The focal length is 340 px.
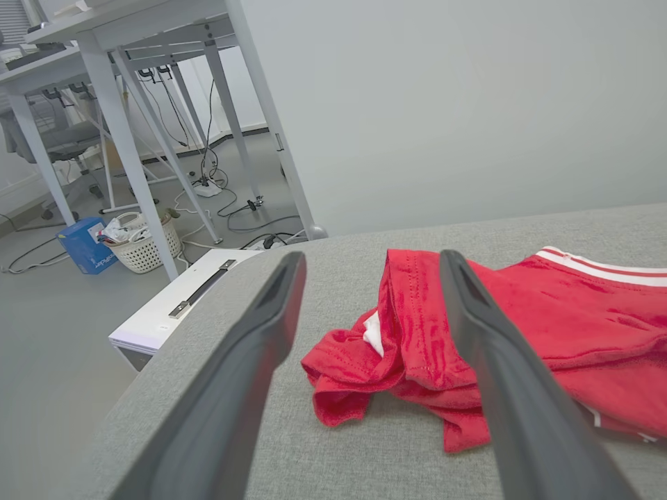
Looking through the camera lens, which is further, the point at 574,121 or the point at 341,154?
the point at 341,154

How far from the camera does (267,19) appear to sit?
530 millimetres

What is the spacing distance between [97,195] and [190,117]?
2.764 ft

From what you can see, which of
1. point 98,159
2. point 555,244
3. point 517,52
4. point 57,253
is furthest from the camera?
point 98,159

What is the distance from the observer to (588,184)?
0.526 meters

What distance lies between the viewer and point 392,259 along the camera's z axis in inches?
8.76

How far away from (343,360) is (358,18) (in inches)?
19.81

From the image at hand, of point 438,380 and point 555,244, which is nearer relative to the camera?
point 438,380

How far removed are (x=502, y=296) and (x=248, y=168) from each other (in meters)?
1.503

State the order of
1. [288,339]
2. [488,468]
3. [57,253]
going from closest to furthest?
[288,339] → [488,468] → [57,253]

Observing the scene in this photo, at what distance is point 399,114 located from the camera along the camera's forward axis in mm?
557

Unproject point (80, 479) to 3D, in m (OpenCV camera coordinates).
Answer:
(-0.191, 0.174, 0.264)

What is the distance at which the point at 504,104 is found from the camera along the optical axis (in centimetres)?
49.9

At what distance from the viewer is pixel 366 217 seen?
0.698 meters

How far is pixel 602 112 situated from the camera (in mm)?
464

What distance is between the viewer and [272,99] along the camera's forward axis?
607 mm

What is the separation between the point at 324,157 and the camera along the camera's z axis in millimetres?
646

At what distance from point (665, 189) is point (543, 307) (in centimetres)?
52.4

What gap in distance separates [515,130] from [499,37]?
14.1 cm

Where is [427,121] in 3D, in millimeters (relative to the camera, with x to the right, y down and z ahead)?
(158, -216, 550)

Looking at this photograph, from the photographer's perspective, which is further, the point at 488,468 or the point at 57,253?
the point at 57,253

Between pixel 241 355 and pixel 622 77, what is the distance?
619 mm

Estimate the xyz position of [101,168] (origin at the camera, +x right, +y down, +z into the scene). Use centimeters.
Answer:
(-149.6, -52.9, 224.3)
